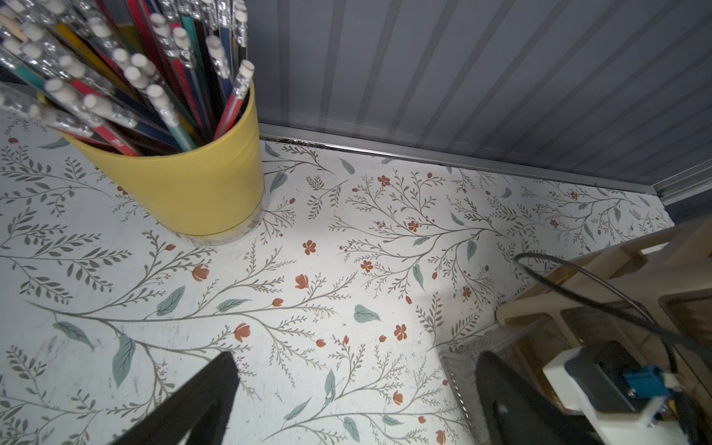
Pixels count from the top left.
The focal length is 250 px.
<question>gripper pushed 5 cm where it points... still short of the yellow pencil cup?
1) Yes
2) No</question>
<answer>1) Yes</answer>
<question>From the wrist cam's point of view, where is the yellow pencil cup relative to the gripper's aim, horizontally and vertically?
1) left: 10.9 cm; down: 2.9 cm
2) right: 10.9 cm; up: 2.9 cm
3) right: 10.9 cm; down: 2.9 cm
4) left: 10.9 cm; up: 2.9 cm</question>
<answer>4) left: 10.9 cm; up: 2.9 cm</answer>
